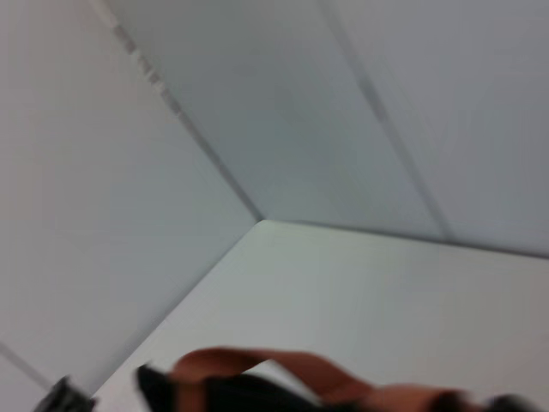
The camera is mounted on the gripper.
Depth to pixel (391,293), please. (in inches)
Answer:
22.1 inches.
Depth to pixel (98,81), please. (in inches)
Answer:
30.0 inches.
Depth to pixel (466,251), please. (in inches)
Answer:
21.3 inches.
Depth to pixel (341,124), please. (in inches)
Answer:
22.1 inches.
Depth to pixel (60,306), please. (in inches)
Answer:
29.9 inches.
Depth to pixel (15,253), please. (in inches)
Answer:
28.4 inches.
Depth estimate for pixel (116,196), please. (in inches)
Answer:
31.2 inches.
